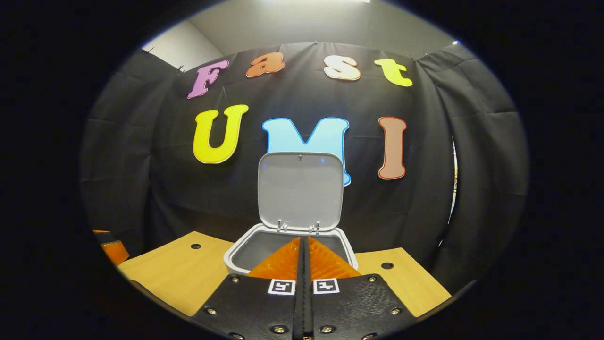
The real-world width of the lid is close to 18.9 centimetres.
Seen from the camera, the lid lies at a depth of 32.0 centimetres.
